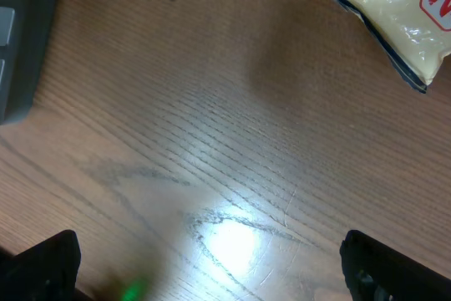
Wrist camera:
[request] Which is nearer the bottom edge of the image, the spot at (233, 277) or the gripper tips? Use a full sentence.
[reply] The spot at (233, 277) is closer to the bottom edge than the gripper tips.
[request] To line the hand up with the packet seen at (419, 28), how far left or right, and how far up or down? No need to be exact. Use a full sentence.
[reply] The sideways and vertical offset from the gripper's axis to the packet seen at (419, 28) is 10 centimeters right and 7 centimeters up.
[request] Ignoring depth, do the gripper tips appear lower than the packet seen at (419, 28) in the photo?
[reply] Yes.
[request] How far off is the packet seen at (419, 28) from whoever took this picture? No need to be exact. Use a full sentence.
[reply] The packet seen at (419, 28) is at a depth of 13 centimeters.
